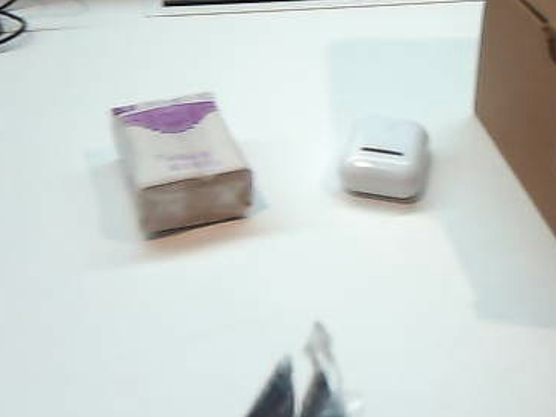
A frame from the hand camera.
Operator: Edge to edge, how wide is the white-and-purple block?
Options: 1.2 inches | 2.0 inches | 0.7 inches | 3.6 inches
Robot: 2.0 inches
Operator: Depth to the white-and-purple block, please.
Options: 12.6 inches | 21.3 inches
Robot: 12.6 inches
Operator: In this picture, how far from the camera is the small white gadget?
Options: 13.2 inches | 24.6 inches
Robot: 13.2 inches
